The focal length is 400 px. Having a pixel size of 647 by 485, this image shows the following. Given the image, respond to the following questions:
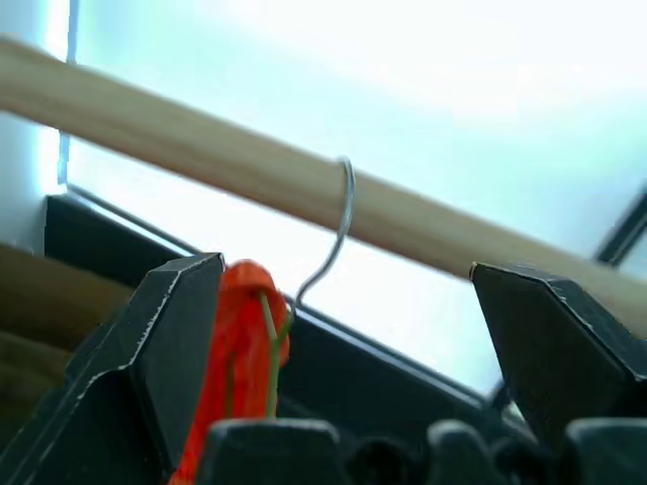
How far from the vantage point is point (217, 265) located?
0.103m

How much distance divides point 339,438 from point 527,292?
0.166 ft

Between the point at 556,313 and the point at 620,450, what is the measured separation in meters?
0.028

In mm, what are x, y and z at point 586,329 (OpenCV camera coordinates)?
(45, 15, 65)

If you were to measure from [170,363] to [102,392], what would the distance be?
0.013 metres

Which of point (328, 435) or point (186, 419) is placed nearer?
point (328, 435)

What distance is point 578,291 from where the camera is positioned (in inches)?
2.95

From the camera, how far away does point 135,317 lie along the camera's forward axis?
0.066m

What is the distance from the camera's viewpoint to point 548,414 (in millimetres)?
75

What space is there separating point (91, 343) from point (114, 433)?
0.014 meters

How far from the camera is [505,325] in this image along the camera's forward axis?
89mm

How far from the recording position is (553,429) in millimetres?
72

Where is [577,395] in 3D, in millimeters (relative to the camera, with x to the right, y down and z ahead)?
(45, 27, 68)

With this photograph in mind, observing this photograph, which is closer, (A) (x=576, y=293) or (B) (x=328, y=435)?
(B) (x=328, y=435)

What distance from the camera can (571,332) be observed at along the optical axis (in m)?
0.068

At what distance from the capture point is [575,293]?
74 mm

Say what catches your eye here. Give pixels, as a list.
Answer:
- wire hanger (342,229)

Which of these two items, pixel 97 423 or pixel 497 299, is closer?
pixel 97 423
